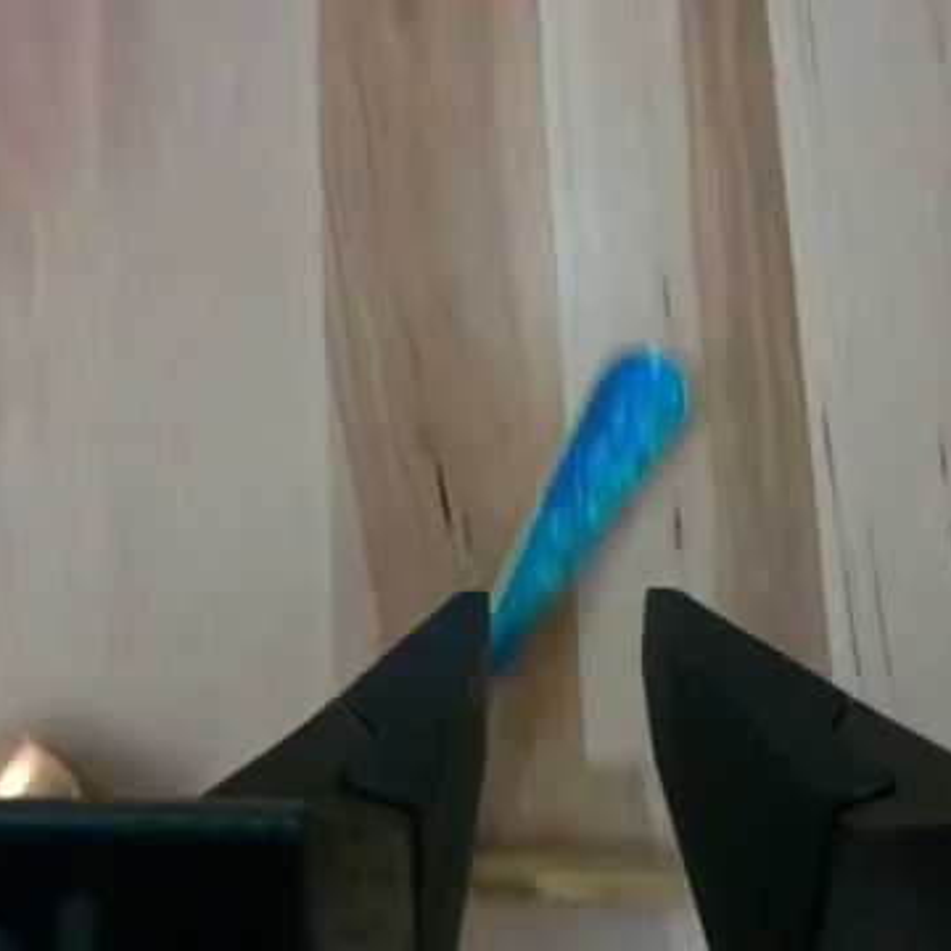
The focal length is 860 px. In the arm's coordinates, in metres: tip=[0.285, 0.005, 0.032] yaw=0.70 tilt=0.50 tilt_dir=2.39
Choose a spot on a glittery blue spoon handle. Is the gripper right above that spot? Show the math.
Glittery blue spoon handle: pixel (632, 418)
Going straight down, the gripper lands at: (573, 627)
Gap right in the image ≈ 0.011 m
Gap up in the image ≈ 0.036 m
Image right, in the arm's axes = (cos(yaw), sin(yaw)) = (cos(0.70), sin(0.70)) = (0.765, 0.644)
Image up, in the arm's axes = (-sin(yaw), cos(yaw)) = (-0.644, 0.765)
Move = gap right × image right + gap up × image up = 0.011 × (0.765, 0.644) + 0.036 × (-0.644, 0.765) = (-0.015, 0.035) m
Goal = tip + move = (0.285, 0.005) + (-0.015, 0.035) = (0.270, 0.040) m
Distance to move = √((-0.015)² + 0.035²) = 0.038 m
Lined up (within 0.02 m)? 0.038 ≥ 0.02, so no
